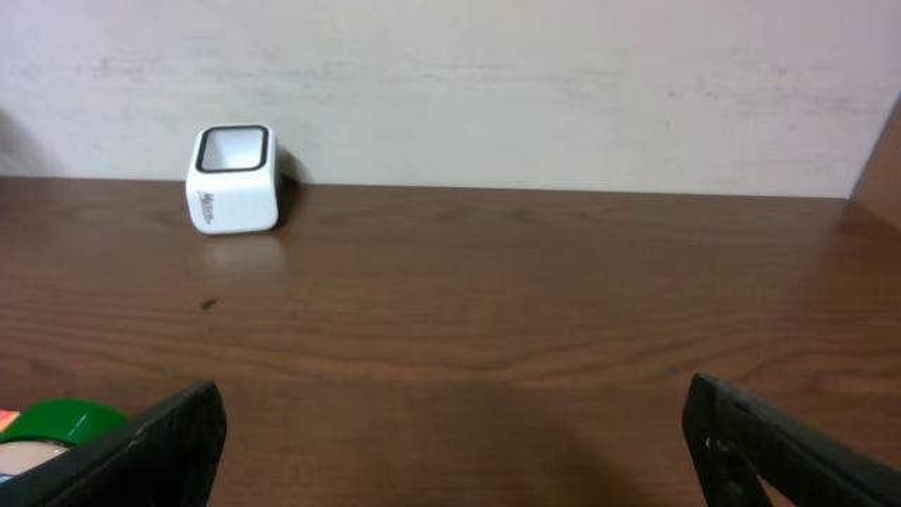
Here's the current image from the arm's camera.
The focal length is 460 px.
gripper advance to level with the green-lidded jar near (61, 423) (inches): 3.3
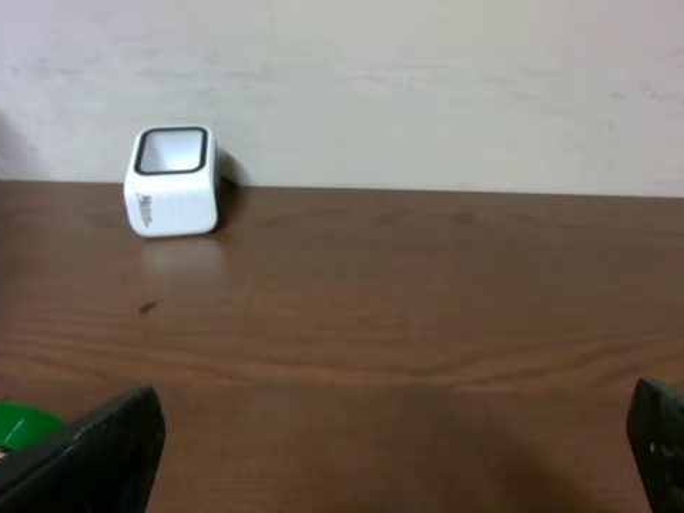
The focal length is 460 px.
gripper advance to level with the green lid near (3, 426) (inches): 3.3
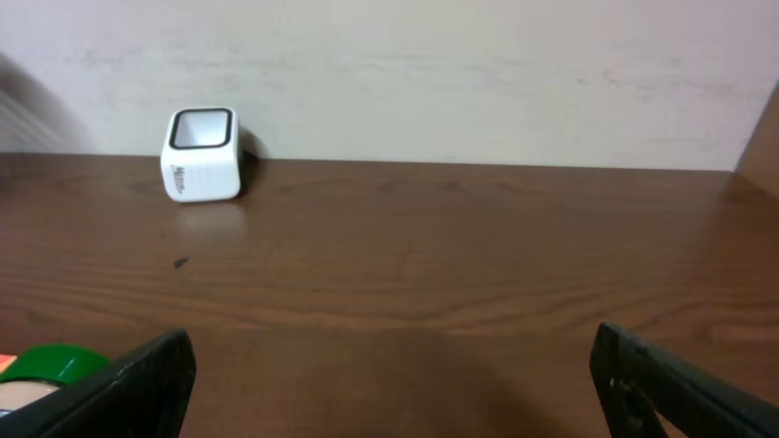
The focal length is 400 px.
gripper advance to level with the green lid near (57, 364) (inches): 3.3
